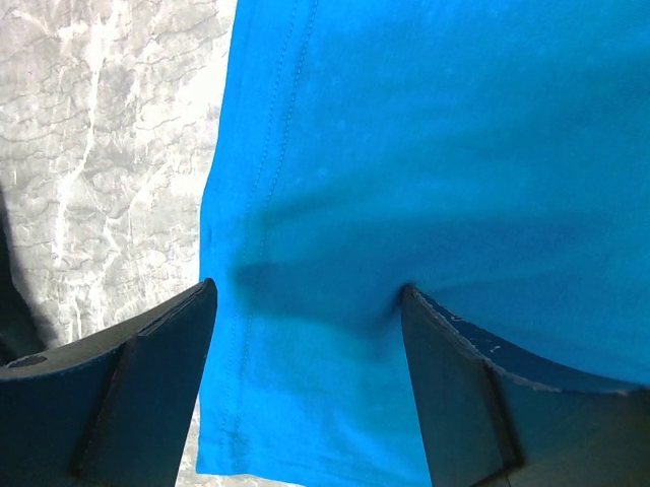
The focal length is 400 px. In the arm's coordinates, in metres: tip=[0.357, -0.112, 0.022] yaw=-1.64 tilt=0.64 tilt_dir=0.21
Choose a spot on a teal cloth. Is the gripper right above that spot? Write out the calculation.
Teal cloth: pixel (452, 147)
Where the gripper would land: (313, 285)
Gap right in the picture ≈ 0.047 m
Gap up in the picture ≈ 0.053 m
Picture right, in the arm's axes = (cos(yaw), sin(yaw)) = (cos(-1.64), sin(-1.64)) = (-0.069, -0.998)
Picture up, in the arm's axes = (-sin(yaw), cos(yaw)) = (0.998, -0.069)
Move = gap right · picture right + gap up · picture up = 0.047 · (-0.069, -0.998) + 0.053 · (0.998, -0.069) = (0.050, -0.051) m
Goal = tip + move = (0.357, -0.112) + (0.050, -0.051) = (0.407, -0.163) m
Distance to move = √(0.050² + (-0.051)²) = 0.071 m
Lined up (within 0.02 m)? 0.071 ≥ 0.02, so no
